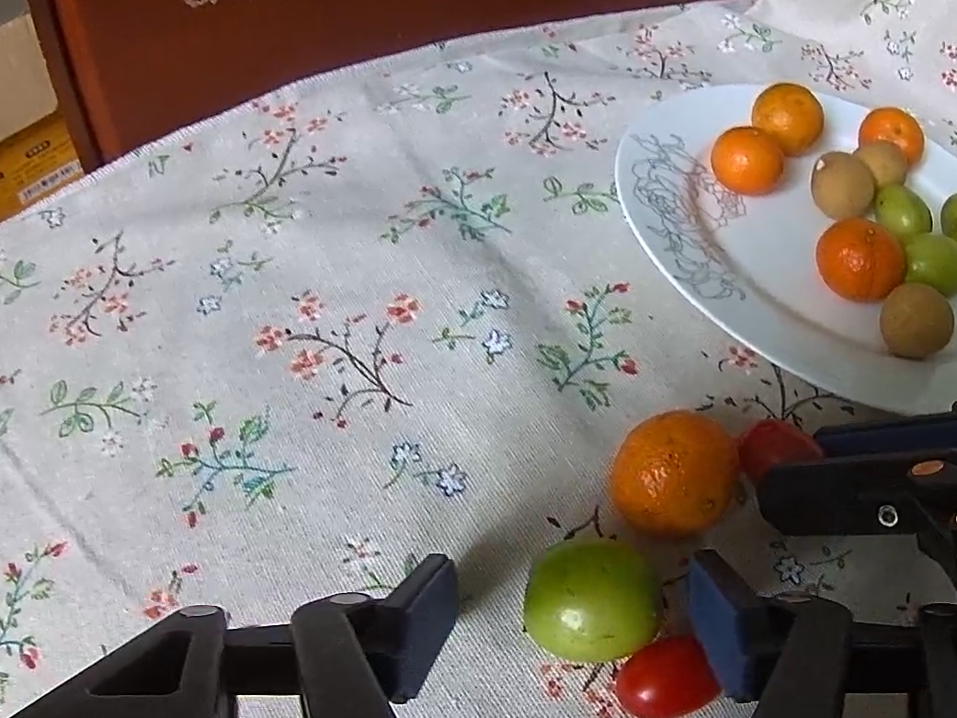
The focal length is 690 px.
If you cut the photo in half but wanted to keep the part of the white plate near (741, 255), which half would you keep, left or right? Right
With the camera turning rightward, would whatever is at the centre of the current view leave the shot earlier or later than the white plate near (741, 255)? Earlier
